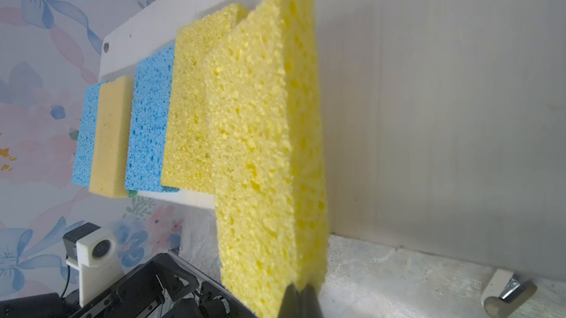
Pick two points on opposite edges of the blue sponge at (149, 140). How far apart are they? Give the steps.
True size ≈ 12.0 cm
Edge pixels: (148, 57), (151, 191)
Apparent size = sqrt((151 - 148)^2 + (191 - 57)^2) = 134 px
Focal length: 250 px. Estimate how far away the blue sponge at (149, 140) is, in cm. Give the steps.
Distance from the camera = focal length * true size / apparent size = 250 * 12.0 / 134 = 22.4 cm
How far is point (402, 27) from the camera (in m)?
0.117
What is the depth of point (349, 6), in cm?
13.5
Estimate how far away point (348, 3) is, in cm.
13.6
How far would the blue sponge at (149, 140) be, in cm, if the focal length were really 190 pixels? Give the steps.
Distance from the camera = focal length * true size / apparent size = 190 * 12.0 / 134 = 17.0 cm
